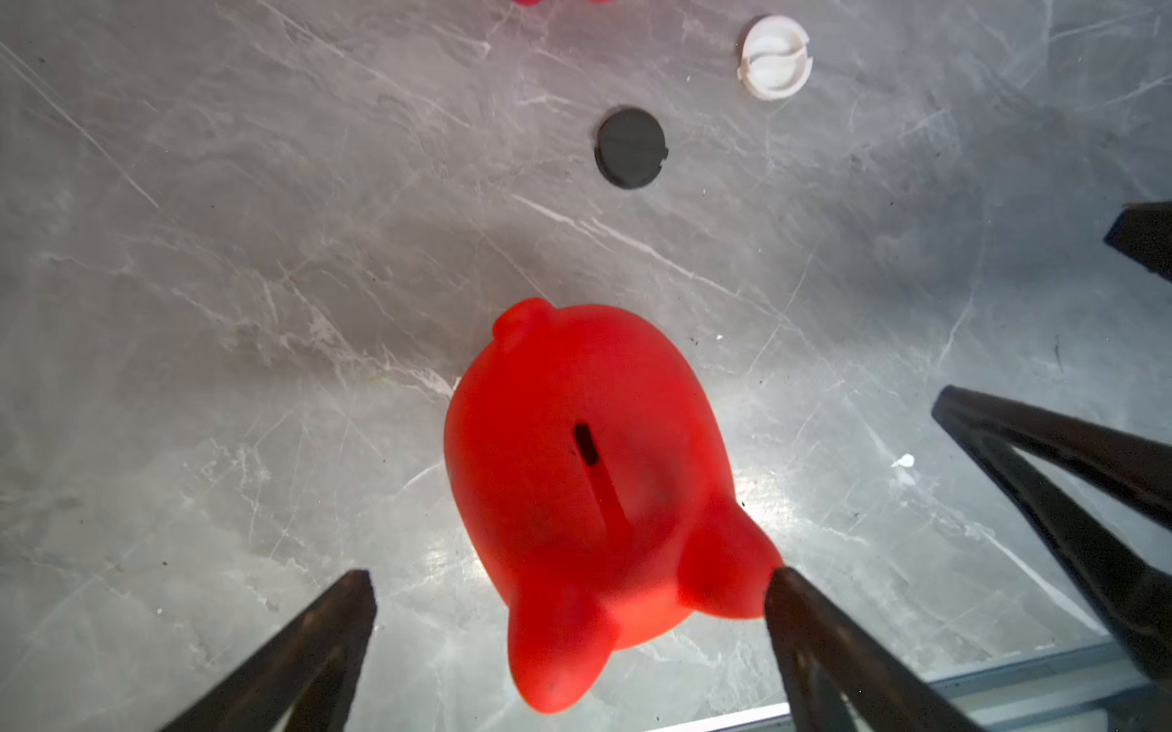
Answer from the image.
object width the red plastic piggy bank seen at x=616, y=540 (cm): 8.4
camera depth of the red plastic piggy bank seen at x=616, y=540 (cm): 11.2
